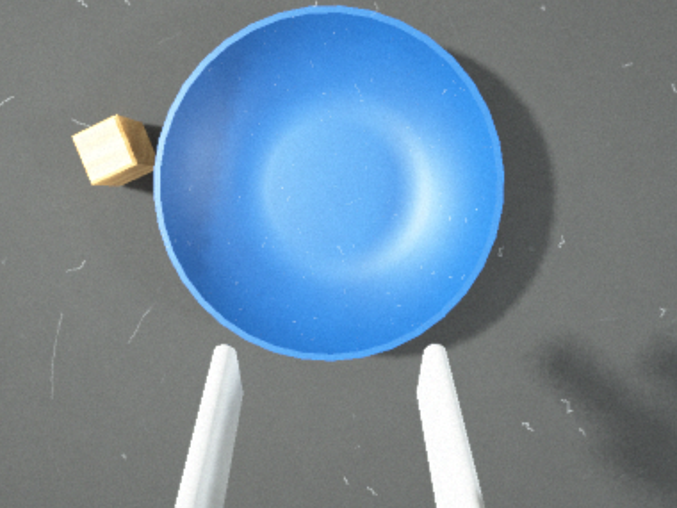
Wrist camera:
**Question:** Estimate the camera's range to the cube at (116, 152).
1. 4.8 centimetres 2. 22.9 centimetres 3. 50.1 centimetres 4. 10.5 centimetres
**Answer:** 2

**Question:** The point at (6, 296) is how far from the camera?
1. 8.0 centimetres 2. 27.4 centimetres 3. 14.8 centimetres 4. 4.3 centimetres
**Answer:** 2

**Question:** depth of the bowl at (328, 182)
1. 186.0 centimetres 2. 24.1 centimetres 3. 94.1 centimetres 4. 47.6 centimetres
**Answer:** 2

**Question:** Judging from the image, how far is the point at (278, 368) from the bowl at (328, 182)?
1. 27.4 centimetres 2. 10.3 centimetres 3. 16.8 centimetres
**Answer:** 2

